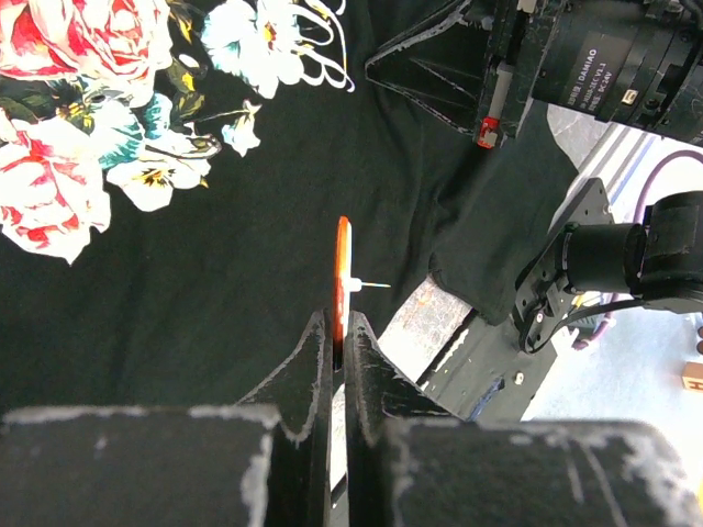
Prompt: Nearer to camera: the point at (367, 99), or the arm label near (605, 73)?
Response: the arm label near (605, 73)

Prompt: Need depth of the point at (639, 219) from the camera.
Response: 55.9 cm

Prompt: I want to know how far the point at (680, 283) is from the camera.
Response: 34.7 cm

